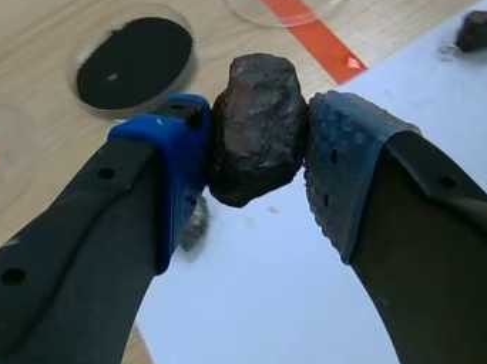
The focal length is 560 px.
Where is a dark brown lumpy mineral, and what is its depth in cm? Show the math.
Pixel: (262, 110)
Edge pixels: (255, 196), (265, 55)
Apparent size = √((265 - 255)² + (196 - 55)²) = 141 px
Real size ≈ 3.6 cm
Depth = focal length × real size / apparent size = 560 × 3.6 / 141 = 14.3 cm
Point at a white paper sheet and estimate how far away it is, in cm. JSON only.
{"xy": [265, 334], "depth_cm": 26.1}
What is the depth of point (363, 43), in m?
0.337
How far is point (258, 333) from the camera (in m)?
0.262
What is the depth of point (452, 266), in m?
0.090
